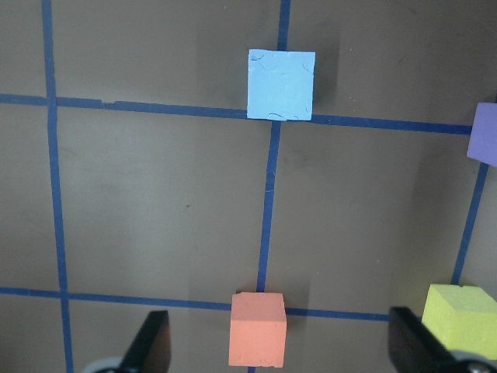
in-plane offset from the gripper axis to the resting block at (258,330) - Left by 0.4 cm, down by 12.3 cm.
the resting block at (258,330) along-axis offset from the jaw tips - 21.9 cm.
